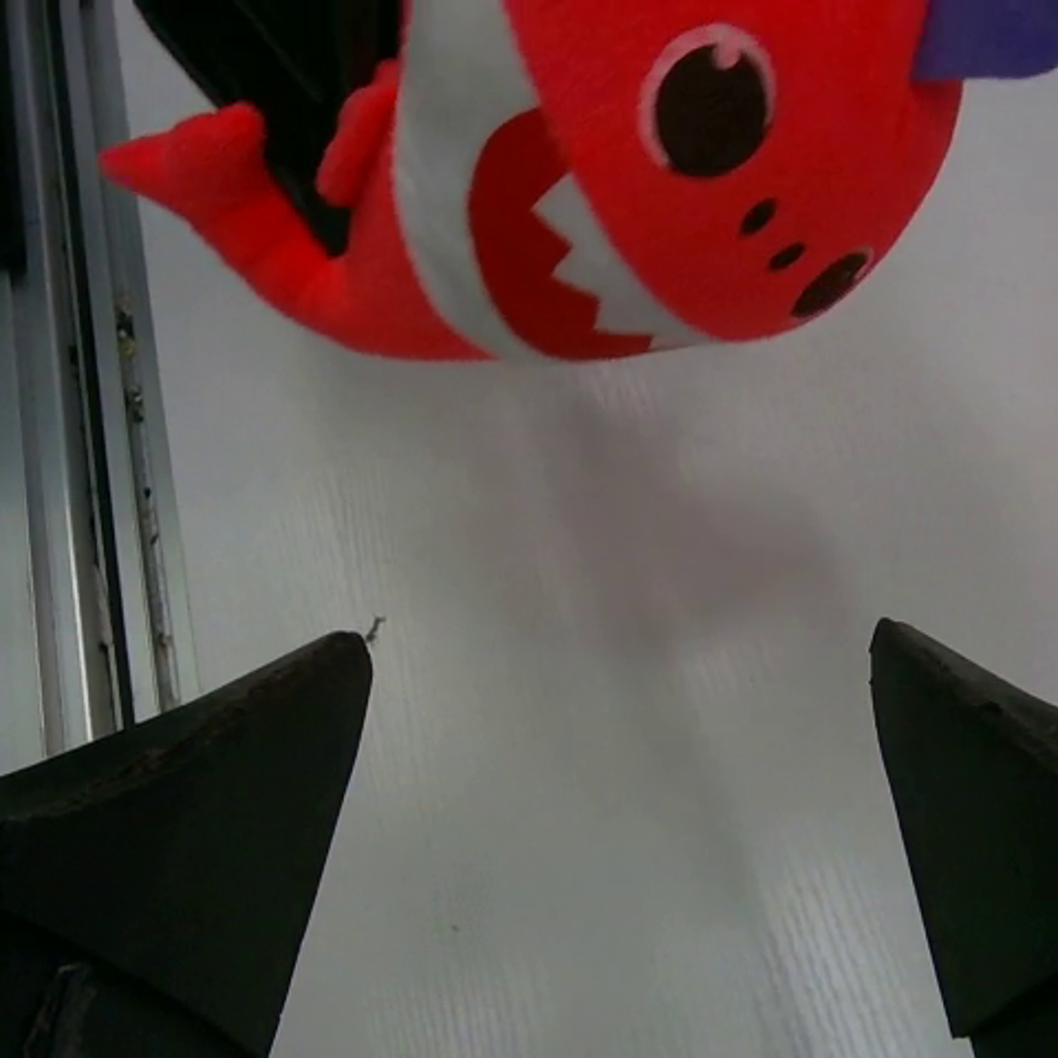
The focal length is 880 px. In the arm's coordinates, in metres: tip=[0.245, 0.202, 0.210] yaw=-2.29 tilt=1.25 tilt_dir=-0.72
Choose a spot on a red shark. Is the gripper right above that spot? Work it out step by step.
Red shark: pixel (571, 181)
Going straight down, the gripper lands at: (636, 774)
Error right in the picture: about -0.008 m
Error up in the picture: about 0.078 m
Picture right, in the arm's axes = (cos(yaw), sin(yaw)) = (cos(-2.29), sin(-2.29)) = (-0.659, -0.752)
Picture up, in the arm's axes = (-sin(yaw), cos(yaw)) = (0.752, -0.659)
Move = error right * picture right + error up * picture up = -0.008 * (-0.659, -0.752) + 0.078 * (0.752, -0.659) = (0.064, -0.045) m
New position = tip + move = (0.245, 0.202) + (0.064, -0.045) = (0.309, 0.157) m
Distance to move = sqrt(0.064^2 + (-0.045)^2) = 0.078 m
Lined up (within 0.02 m)? 0.078 >= 0.02, so no
